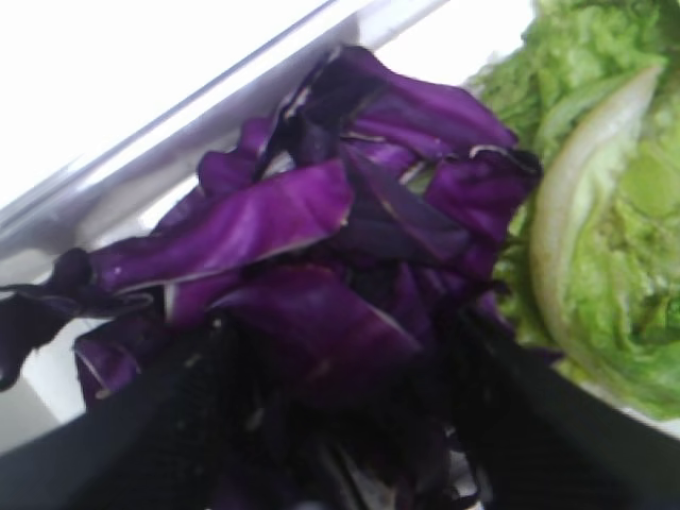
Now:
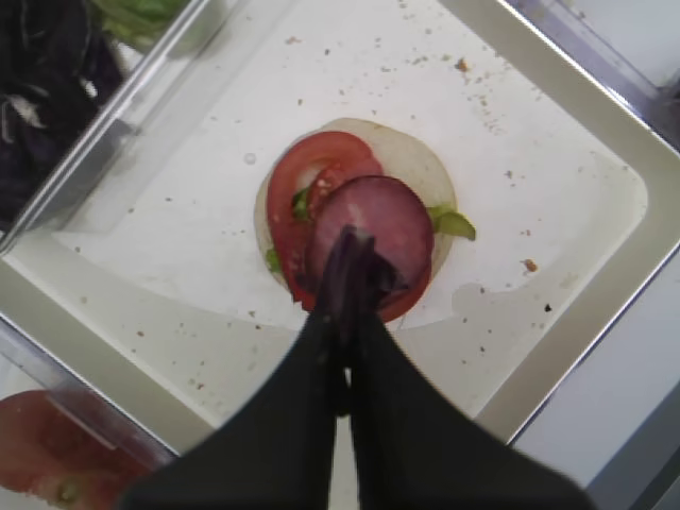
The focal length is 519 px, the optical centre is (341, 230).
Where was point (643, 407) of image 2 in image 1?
out of view
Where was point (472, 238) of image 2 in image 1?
out of view
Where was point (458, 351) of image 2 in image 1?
out of view
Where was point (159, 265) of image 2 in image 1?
out of view
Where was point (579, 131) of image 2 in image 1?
out of view
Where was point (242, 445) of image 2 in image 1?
on the gripper
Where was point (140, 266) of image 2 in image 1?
out of view
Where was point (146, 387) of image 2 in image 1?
out of view
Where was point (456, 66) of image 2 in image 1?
out of view
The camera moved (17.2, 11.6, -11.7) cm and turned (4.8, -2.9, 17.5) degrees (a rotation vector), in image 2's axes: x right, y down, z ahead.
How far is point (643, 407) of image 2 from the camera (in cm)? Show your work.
Same point in image 1: out of view, so can't triangulate
Estimated depth ≈ 26.6 cm
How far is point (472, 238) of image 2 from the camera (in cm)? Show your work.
Same point in image 1: out of view, so can't triangulate
Estimated depth ≈ 25.7 cm
